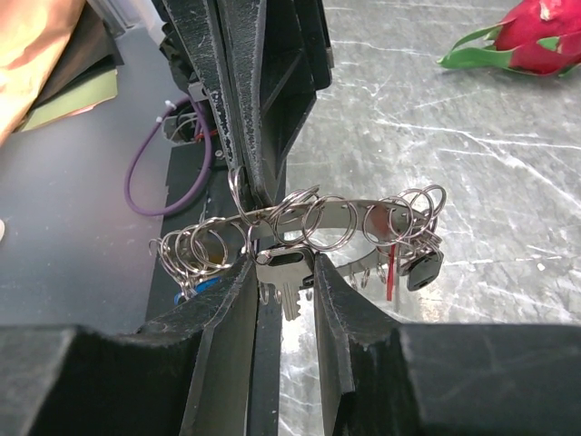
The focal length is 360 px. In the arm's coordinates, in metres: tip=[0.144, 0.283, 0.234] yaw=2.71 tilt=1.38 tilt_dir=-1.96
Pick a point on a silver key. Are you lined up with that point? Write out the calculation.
Silver key: at (288, 277)
Going straight down, the gripper lands at: (287, 266)
Error right in the picture ≈ -0.001 m
Error up in the picture ≈ -0.003 m
Picture right, in the arm's axes = (cos(yaw), sin(yaw)) = (cos(2.71), sin(2.71)) = (-0.908, 0.418)
Picture up, in the arm's axes = (-sin(yaw), cos(yaw)) = (-0.418, -0.908)
Move = error right * picture right + error up * picture up = -0.001 * (-0.908, 0.418) + (-0.003) * (-0.418, -0.908) = (0.002, 0.002) m
Target = tip + move = (0.144, 0.283) + (0.002, 0.002) = (0.146, 0.285) m
Distance to move = sqrt(0.002^2 + 0.002^2) = 0.003 m
Lined up (within 0.02 m)? 0.003 < 0.02, so yes
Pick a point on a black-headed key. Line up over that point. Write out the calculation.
Black-headed key: at (420, 268)
Going straight down, the gripper lands at: (287, 266)
Error right in the picture ≈ 0.062 m
Error up in the picture ≈ 0.013 m
Picture right, in the arm's axes = (cos(yaw), sin(yaw)) = (cos(2.71), sin(2.71)) = (-0.908, 0.418)
Picture up, in the arm's axes = (-sin(yaw), cos(yaw)) = (-0.418, -0.908)
Move = error right * picture right + error up * picture up = 0.062 * (-0.908, 0.418) + 0.013 * (-0.418, -0.908) = (-0.062, 0.014) m
Target = tip + move = (0.144, 0.283) + (-0.062, 0.014) = (0.082, 0.297) m
Distance to move = sqrt((-0.062)^2 + 0.014^2) = 0.064 m
Lined up already (within 0.02 m)? 0.064 >= 0.02, so no
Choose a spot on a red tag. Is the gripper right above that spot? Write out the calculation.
Red tag: at (390, 271)
Going straight down, the gripper lands at: (287, 266)
Error right in the picture ≈ 0.046 m
Error up in the picture ≈ 0.011 m
Picture right, in the arm's axes = (cos(yaw), sin(yaw)) = (cos(2.71), sin(2.71)) = (-0.908, 0.418)
Picture up, in the arm's axes = (-sin(yaw), cos(yaw)) = (-0.418, -0.908)
Move = error right * picture right + error up * picture up = 0.046 * (-0.908, 0.418) + 0.011 * (-0.418, -0.908) = (-0.046, 0.009) m
Target = tip + move = (0.144, 0.283) + (-0.046, 0.009) = (0.098, 0.292) m
Distance to move = sqrt((-0.046)^2 + 0.009^2) = 0.047 m
Lined up (within 0.02 m)? 0.047 >= 0.02, so no
